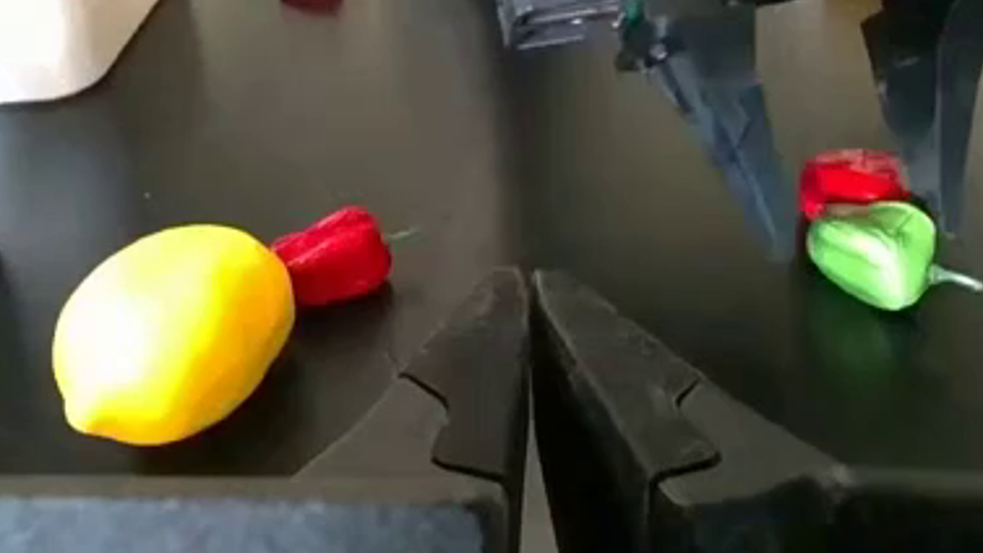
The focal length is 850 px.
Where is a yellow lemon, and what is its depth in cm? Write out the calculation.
Position in the image: (176, 319)
Endpoints: (55, 374), (290, 295)
Span in the image = √((290 - 55)² + (374 - 295)²) = 248 px
True span ≈ 6.0 cm
Distance = focal length × true span / span in the image = 850 × 6.0 / 248 = 20.6 cm
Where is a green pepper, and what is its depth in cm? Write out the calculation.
Position in the image: (872, 241)
Endpoints: (888, 201), (898, 308)
Span in the image = √((898 - 888)² + (308 - 201)²) = 107 px
True span ≈ 3.1 cm
Distance = focal length × true span / span in the image = 850 × 3.1 / 107 = 24.6 cm
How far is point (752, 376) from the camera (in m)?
0.229
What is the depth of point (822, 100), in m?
0.344
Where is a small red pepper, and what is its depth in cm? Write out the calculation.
Position in the image: (337, 259)
Endpoints: (318, 223), (354, 298)
Span in the image = √((354 - 318)² + (298 - 223)²) = 83 px
True span ≈ 2.6 cm
Distance = focal length × true span / span in the image = 850 × 2.6 / 83 = 26.6 cm
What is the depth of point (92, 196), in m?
0.320
